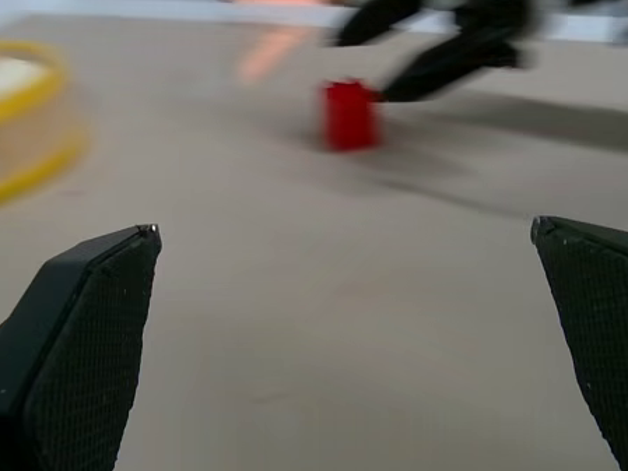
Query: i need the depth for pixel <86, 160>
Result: ~380mm.
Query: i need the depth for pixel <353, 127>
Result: ~353mm.
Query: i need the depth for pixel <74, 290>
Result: ~70mm.
